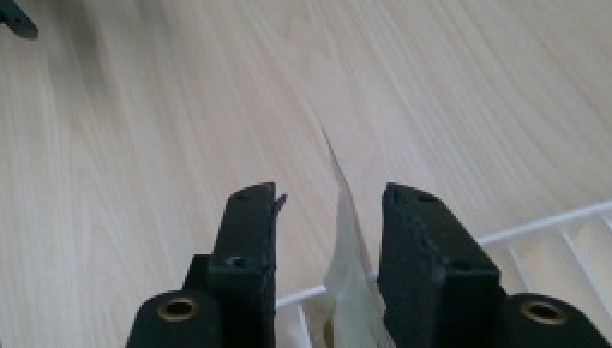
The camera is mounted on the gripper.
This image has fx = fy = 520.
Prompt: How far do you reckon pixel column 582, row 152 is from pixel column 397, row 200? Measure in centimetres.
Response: around 28.8 centimetres

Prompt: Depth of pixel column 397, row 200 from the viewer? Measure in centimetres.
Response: around 10.1 centimetres

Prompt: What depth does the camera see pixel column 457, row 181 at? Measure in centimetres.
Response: around 33.5 centimetres

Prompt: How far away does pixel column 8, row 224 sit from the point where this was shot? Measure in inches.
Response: around 13.0 inches

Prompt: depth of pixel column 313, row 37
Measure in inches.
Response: around 15.5 inches

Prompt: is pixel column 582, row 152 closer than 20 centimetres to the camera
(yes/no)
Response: no

